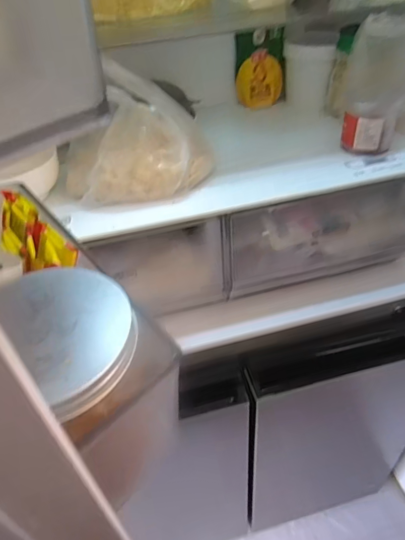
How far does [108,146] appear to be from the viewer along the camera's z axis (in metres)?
0.56

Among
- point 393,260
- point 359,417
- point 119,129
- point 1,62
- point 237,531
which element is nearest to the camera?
point 1,62

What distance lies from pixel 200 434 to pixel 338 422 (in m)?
0.46

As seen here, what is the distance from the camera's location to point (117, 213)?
0.59 metres

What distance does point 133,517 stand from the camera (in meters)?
1.15

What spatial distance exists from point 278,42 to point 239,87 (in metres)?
0.11

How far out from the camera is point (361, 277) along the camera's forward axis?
32.81 inches

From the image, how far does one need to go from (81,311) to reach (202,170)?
0.45 m

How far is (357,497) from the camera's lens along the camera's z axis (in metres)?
1.28

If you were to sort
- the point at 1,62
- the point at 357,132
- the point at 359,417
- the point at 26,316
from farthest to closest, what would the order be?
the point at 359,417
the point at 357,132
the point at 26,316
the point at 1,62

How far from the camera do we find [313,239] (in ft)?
2.21

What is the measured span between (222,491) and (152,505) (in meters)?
0.21

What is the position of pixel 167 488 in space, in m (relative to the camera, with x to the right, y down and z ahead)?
(-0.104, 0.660, 1.200)

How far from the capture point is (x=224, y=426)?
1.25 meters

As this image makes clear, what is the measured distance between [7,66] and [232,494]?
1.31m

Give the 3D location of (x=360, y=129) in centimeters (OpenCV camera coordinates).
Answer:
(25.4, -22.6, 63.8)

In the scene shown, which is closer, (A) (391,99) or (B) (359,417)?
(A) (391,99)

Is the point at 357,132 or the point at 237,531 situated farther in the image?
the point at 237,531

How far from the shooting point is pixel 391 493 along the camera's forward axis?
50.06 inches

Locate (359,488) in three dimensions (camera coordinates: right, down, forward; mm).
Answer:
(508, 705, 1285)

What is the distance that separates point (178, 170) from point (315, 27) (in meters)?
0.52

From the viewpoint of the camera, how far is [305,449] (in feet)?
4.31

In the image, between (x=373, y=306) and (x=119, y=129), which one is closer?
(x=119, y=129)
